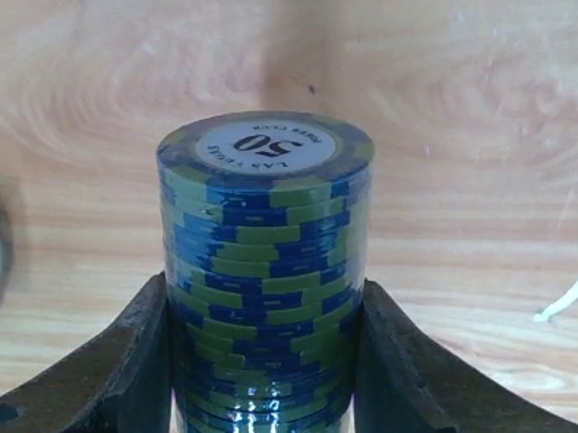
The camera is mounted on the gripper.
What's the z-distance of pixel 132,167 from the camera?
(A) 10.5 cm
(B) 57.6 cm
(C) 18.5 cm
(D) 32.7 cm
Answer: (C)
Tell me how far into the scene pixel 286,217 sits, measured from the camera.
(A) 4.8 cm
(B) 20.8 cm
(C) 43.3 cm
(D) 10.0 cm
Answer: (D)
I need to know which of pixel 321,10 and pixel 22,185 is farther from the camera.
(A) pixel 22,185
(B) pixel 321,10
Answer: (A)
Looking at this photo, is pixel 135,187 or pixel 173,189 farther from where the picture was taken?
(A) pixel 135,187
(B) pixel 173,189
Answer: (A)
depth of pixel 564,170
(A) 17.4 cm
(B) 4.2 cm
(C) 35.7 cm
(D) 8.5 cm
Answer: (A)
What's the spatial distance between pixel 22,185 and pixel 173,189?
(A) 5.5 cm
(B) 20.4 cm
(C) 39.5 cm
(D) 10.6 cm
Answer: (D)
